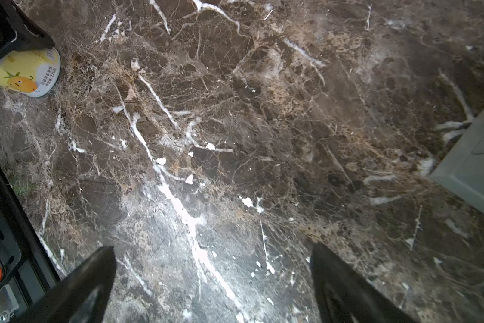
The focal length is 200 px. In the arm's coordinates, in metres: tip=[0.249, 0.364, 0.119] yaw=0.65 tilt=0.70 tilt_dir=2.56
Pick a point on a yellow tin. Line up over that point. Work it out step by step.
Yellow tin: at (26, 73)
Going straight down, the gripper lands at: (239, 216)
Gap right in the picture ≈ -0.258 m
Gap up in the picture ≈ 0.155 m
Picture right, in the arm's axes = (cos(yaw), sin(yaw)) = (cos(0.65), sin(0.65)) = (0.796, 0.605)
Picture up, in the arm's axes = (-sin(yaw), cos(yaw)) = (-0.605, 0.796)
Move = gap right · picture right + gap up · picture up = -0.258 · (0.796, 0.605) + 0.155 · (-0.605, 0.796) = (-0.299, -0.033) m
Target = tip + move = (0.249, 0.364) + (-0.299, -0.033) = (-0.050, 0.331) m
Length of the move = √((-0.299)² + (-0.033)²) = 0.301 m
Lined up before moving (within 0.02 m)? 0.301 ≥ 0.02, so no
